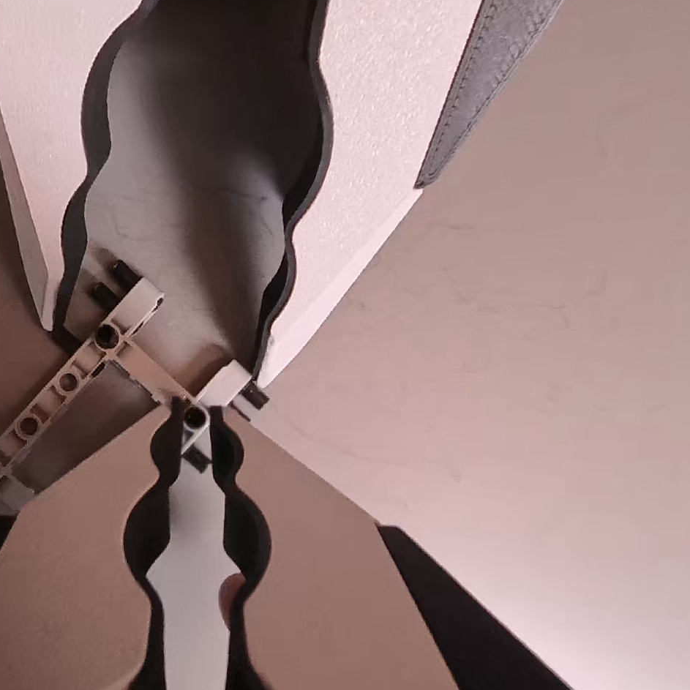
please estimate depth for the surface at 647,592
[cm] Somewhere near 19.8 cm.
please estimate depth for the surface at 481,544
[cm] Somewhere near 18.5 cm.
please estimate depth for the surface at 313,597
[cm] Somewhere near 7.7 cm.
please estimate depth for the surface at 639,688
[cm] Somewhere near 19.4 cm.
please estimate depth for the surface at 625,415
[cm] Somewhere near 20.2 cm.
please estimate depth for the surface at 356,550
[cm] Somewhere near 8.8 cm.
